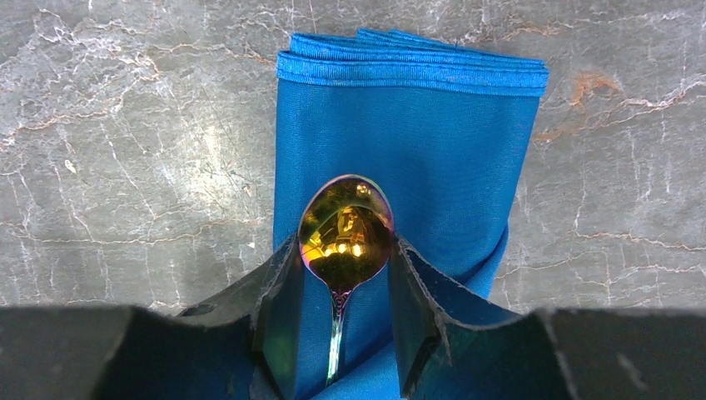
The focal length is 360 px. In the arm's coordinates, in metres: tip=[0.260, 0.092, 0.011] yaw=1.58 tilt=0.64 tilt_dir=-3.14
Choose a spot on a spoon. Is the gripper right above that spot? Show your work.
Spoon: at (346, 225)
Going straight down, the gripper lands at: (347, 241)
Offset right in the picture ≈ 0.000 m
Offset up in the picture ≈ 0.012 m
Picture right, in the arm's axes = (cos(yaw), sin(yaw)) = (cos(1.58), sin(1.58)) = (-0.009, 1.000)
Picture up, in the arm's axes = (-sin(yaw), cos(yaw)) = (-1.000, -0.009)
Move = offset right · picture right + offset up · picture up = 0.000 · (-0.009, 1.000) + 0.012 · (-1.000, -0.009) = (-0.012, 0.000) m
Goal = tip + move = (0.260, 0.092) + (-0.012, 0.000) = (0.248, 0.092) m
Length of the move = √((-0.012)² + 0.000²) = 0.012 m
Lined up (within 0.02 m)? 0.012 < 0.02, so yes
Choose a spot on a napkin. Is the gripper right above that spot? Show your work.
Napkin: at (408, 108)
Going straight down, the gripper lands at: (347, 241)
Offset right in the picture ≈ 0.023 m
Offset up in the picture ≈ 0.053 m
Picture right, in the arm's axes = (cos(yaw), sin(yaw)) = (cos(1.58), sin(1.58)) = (-0.009, 1.000)
Picture up, in the arm's axes = (-sin(yaw), cos(yaw)) = (-1.000, -0.009)
Move = offset right · picture right + offset up · picture up = 0.023 · (-0.009, 1.000) + 0.053 · (-1.000, -0.009) = (-0.053, 0.023) m
Goal = tip + move = (0.260, 0.092) + (-0.053, 0.023) = (0.207, 0.115) m
Length of the move = √((-0.053)² + 0.023²) = 0.058 m
Lined up (within 0.02 m)? 0.058 ≥ 0.02, so no
